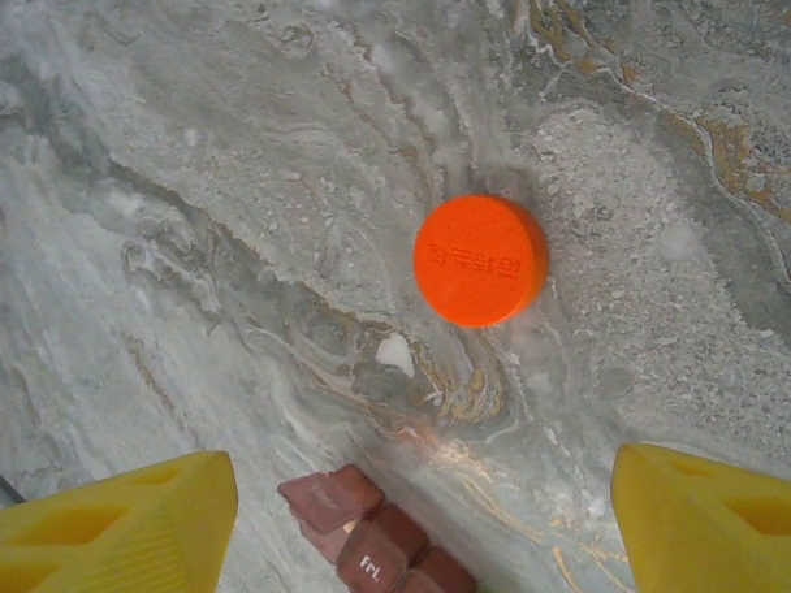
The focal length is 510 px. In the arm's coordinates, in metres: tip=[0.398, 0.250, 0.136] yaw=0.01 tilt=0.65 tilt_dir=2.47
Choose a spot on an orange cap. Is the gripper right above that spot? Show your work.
Orange cap: pixel (480, 259)
Where the gripper would land: (579, 357)
Offset right in the picture: about -0.031 m
Offset up in the picture: about 0.038 m
Picture right, in the arm's axes = (cos(yaw), sin(yaw)) = (cos(0.01), sin(0.01)) = (1.000, 0.010)
Picture up, in the arm's axes = (-sin(yaw), cos(yaw)) = (-0.010, 1.000)
Move = offset right * picture right + offset up * picture up = -0.031 * (1.000, 0.010) + 0.038 * (-0.010, 1.000) = (-0.031, 0.038) m
New position = tip + move = (0.398, 0.250) + (-0.031, 0.038) = (0.367, 0.288) m
Length of the move = sqrt((-0.031)^2 + 0.038^2) = 0.049 m
Lined up (within 0.02 m)? 0.049 >= 0.02, so no
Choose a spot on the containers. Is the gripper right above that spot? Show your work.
Containers: pixel (371, 541)
Where the gripper would land: (579, 357)
Offset right in the picture: about -0.089 m
Offset up in the picture: about -0.089 m
Picture right, in the arm's axes = (cos(yaw), sin(yaw)) = (cos(0.01), sin(0.01)) = (1.000, 0.010)
Picture up, in the arm's axes = (-sin(yaw), cos(yaw)) = (-0.010, 1.000)
Move = offset right * picture right + offset up * picture up = -0.089 * (1.000, 0.010) + (-0.089) * (-0.010, 1.000) = (-0.088, -0.090) m
New position = tip + move = (0.398, 0.250) + (-0.088, -0.090) = (0.310, 0.160) m
Length of the move = sqrt((-0.088)^2 + (-0.090)^2) = 0.126 m
Lined up (within 0.02 m)? 0.126 >= 0.02, so no
